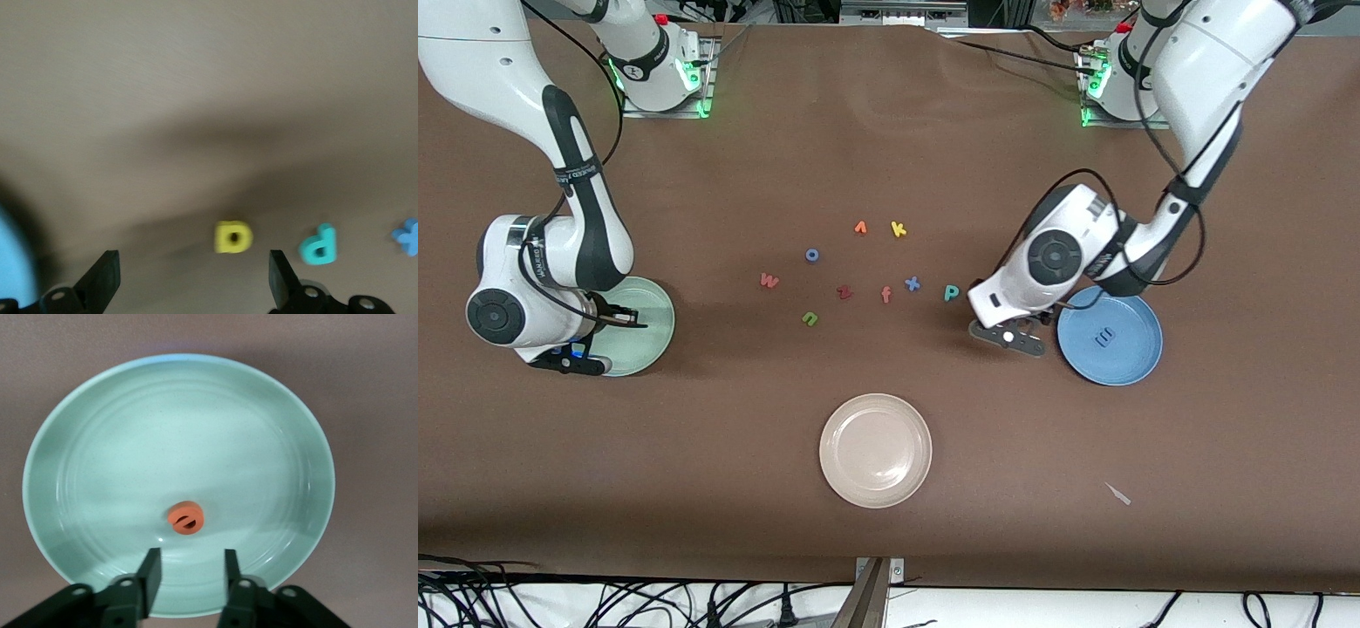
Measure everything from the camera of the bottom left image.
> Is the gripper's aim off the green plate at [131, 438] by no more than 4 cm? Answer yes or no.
No
